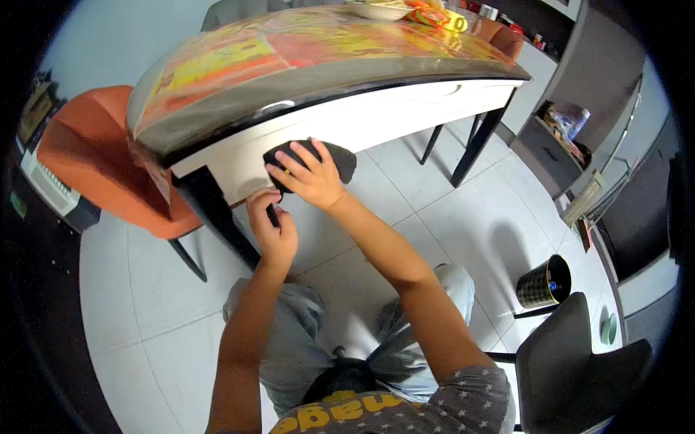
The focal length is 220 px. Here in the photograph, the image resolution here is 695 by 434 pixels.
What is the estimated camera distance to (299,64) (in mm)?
266

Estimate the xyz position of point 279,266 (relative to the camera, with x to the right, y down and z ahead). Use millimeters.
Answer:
(-102, 87, 322)

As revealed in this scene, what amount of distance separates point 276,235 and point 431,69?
360mm

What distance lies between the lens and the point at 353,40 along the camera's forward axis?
347mm

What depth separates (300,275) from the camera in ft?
2.87

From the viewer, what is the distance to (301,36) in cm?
35.6

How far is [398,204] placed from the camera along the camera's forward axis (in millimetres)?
1069

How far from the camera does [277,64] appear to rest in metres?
0.27

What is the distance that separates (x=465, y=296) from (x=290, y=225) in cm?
40.4

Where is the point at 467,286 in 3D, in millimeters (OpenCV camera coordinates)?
(275, 177, 429)

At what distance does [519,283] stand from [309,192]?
1212 millimetres

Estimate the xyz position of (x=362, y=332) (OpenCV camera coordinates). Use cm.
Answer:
(5.8, 46.9, 74.7)

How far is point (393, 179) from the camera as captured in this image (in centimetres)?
116.6

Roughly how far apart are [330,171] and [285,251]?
146 mm

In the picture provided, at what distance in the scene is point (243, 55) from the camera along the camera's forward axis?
11.81 inches

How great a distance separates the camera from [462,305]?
420 millimetres

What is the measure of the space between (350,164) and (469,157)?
86.9cm
